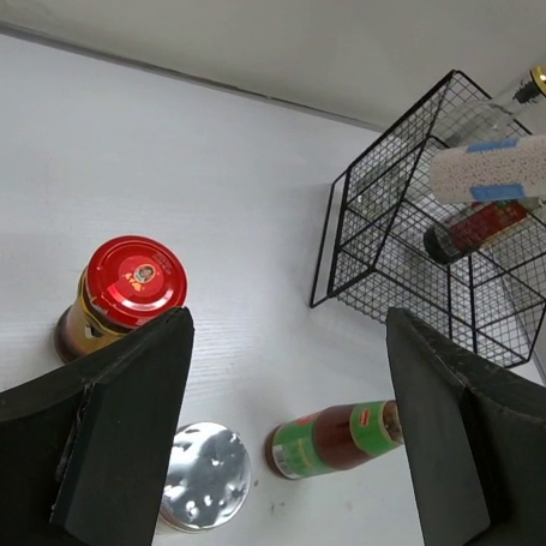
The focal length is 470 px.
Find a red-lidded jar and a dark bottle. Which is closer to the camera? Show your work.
Red-lidded jar: pixel (133, 279), depth ≈ 29.9 cm
Dark bottle: pixel (329, 441), depth ≈ 37.2 cm
Comparison: 29.9 < 37.2
Closer to the camera: red-lidded jar
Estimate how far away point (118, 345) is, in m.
0.108
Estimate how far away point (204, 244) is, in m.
0.513
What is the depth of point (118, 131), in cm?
51.4
